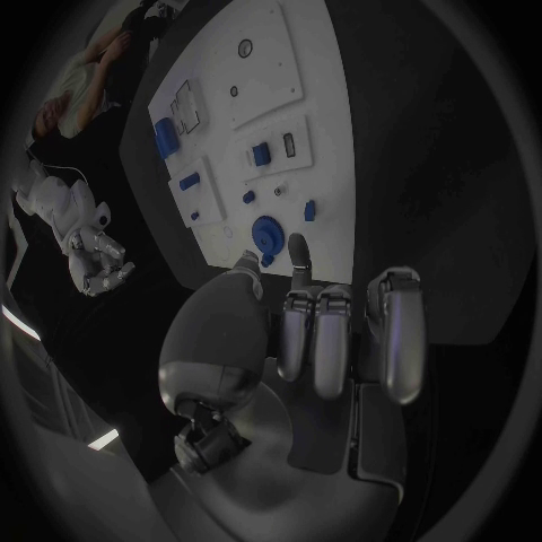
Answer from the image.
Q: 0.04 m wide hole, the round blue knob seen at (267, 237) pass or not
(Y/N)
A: N
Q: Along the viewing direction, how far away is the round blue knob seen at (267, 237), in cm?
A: 24.9
